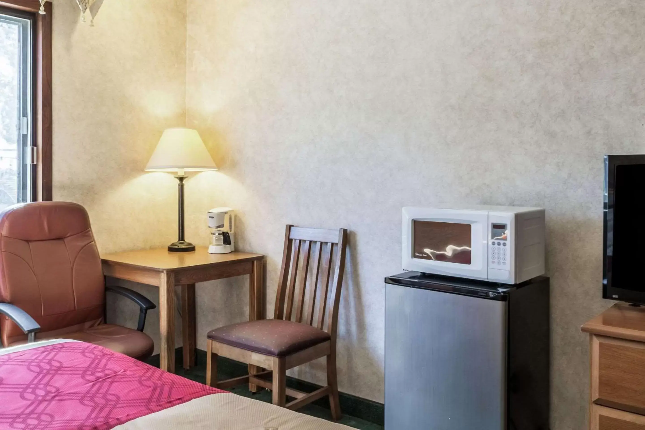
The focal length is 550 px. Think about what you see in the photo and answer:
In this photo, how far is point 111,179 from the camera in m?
3.44

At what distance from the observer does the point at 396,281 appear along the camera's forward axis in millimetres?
2303

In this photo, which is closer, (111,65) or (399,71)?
(399,71)

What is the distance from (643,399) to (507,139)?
1.19 metres

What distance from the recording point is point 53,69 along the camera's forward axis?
10.2 feet

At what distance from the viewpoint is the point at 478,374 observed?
6.77ft

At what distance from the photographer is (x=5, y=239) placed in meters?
2.70

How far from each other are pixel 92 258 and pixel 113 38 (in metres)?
1.40

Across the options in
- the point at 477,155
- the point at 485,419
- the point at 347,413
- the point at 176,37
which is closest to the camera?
the point at 485,419

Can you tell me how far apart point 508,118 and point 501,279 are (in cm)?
79

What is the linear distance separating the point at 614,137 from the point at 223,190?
2341mm

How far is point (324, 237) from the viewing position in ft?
10.0

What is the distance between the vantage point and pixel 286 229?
128 inches

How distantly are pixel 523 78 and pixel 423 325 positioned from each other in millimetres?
1170

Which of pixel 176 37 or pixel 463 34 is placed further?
pixel 176 37

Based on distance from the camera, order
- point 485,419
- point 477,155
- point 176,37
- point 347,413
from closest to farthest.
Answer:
point 485,419 < point 477,155 < point 347,413 < point 176,37

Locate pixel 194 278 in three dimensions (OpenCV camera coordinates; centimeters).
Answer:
(-71, 35, 302)

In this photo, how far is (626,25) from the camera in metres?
2.17

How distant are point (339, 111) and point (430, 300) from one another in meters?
1.30

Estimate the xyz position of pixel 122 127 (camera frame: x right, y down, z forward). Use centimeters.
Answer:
(-128, -56, 349)

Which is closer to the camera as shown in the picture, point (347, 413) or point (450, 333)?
point (450, 333)

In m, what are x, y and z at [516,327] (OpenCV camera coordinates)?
(0.74, 0.43, 2.09)

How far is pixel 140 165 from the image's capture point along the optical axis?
3.61 metres
